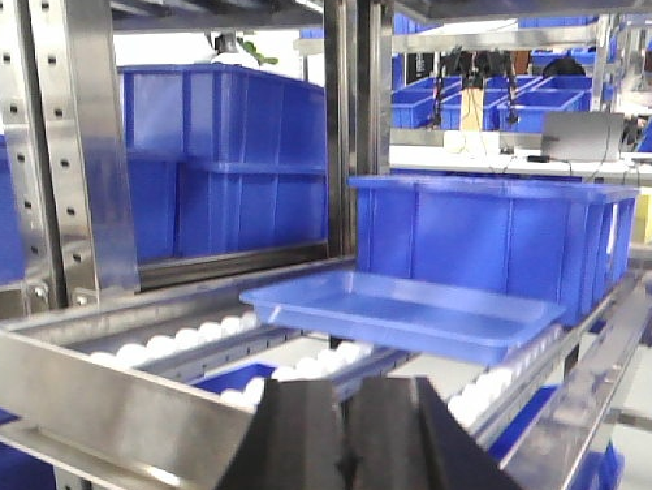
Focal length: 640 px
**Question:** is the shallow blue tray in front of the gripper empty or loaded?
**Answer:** The shallow tray looks empty.

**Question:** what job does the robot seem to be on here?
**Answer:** Probably handling trays or bins on a roller rack

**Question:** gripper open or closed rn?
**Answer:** It looks closed or nearly so, with the dark fingers close together.

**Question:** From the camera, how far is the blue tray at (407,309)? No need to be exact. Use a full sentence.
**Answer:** In camera coordinates, the blue tray at (407,309) has a depth of 80 centimeters.

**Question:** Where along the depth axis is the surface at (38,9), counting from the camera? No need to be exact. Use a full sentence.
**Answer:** The image puts the surface at (38,9) at a depth of 65 centimeters.

